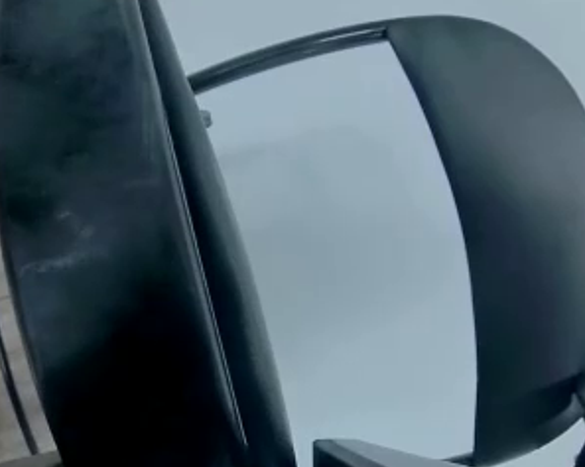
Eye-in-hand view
Looking at this photo, what's the depth of the point at (69, 239) (inches)? Reply in plain English.

2.0 inches or so.

Is the point at (103, 288) nearer the camera than the point at (428, 332), or is it the reverse? Reply in plain English.

The point at (103, 288), I think.

What's nearer the camera in this picture, the point at (67, 328) or the point at (337, 257)? Reply in plain English.

Looks like the point at (67, 328).

Let me know the depth of the point at (333, 276). Answer in inches. Reply in plain English.

23.4 inches, roughly.

